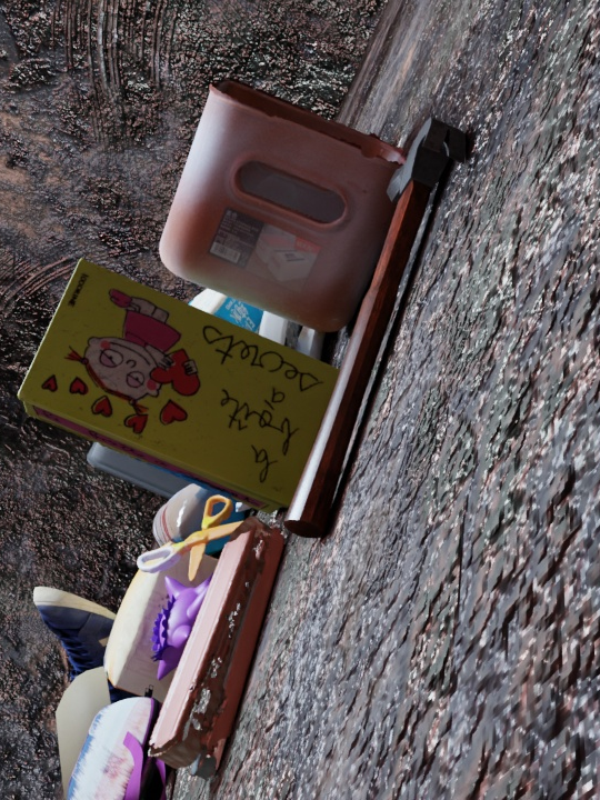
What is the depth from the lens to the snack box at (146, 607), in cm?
103.8
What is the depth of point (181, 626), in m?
0.860
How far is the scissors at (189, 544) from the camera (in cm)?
93.2
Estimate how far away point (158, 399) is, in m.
0.756
